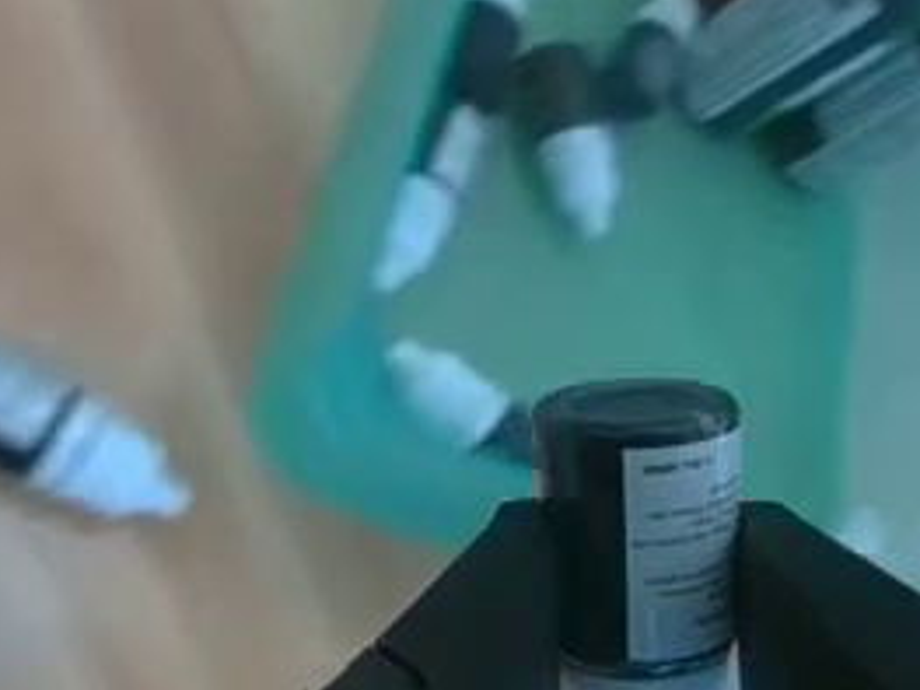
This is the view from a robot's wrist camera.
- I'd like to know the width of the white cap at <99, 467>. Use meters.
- 0.016 meters
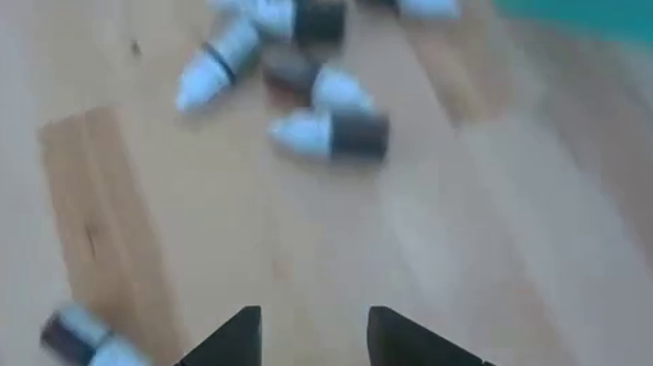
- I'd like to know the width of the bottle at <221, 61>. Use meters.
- 0.018 meters
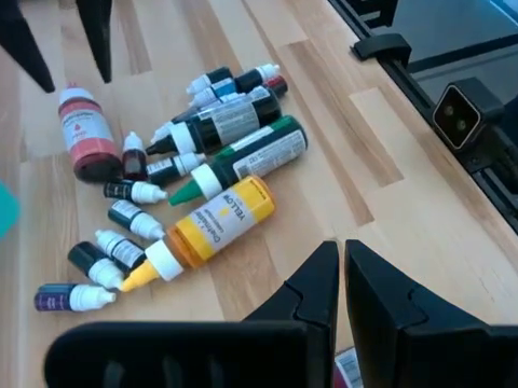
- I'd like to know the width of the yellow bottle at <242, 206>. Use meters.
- 0.033 meters
